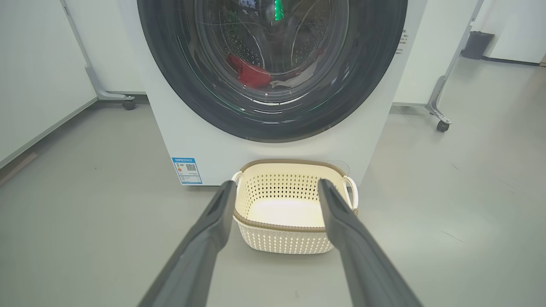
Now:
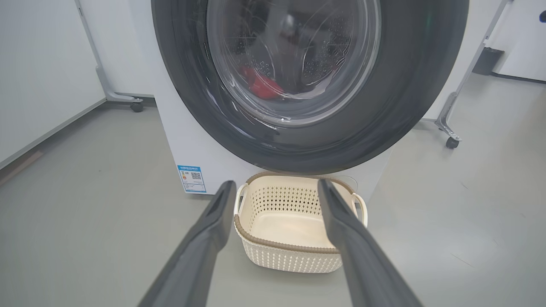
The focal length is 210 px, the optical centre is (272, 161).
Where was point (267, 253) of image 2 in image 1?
[263, 236]
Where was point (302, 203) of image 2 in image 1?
[296, 189]
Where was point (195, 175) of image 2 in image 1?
[190, 167]
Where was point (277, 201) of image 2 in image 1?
[272, 188]
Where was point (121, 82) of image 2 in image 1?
[112, 80]
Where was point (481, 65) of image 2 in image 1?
[472, 49]
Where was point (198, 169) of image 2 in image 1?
[193, 160]
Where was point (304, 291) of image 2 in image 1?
[301, 271]
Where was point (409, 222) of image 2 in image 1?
[401, 203]
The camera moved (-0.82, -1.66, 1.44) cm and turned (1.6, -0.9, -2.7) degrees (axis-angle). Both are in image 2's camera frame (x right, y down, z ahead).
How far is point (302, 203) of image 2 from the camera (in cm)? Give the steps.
In image 1: (296, 189)
Lens distortion: small
Corrected for the turn = (296, 189) rotated by (-1.6, 0.9, 2.7) degrees = (298, 196)
Parallax in y = 196 − 203 = -7 px, too small to triangulate
Depth by eye ≈ 58.9 cm
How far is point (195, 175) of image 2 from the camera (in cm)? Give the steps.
In image 1: (190, 167)
Lens distortion: small
Corrected for the turn = (190, 167) rotated by (-1.6, 0.9, 2.7) degrees = (193, 169)
Parallax in y = 169 − 175 = -6 px, too small to triangulate
Depth by eye ≈ 58.9 cm
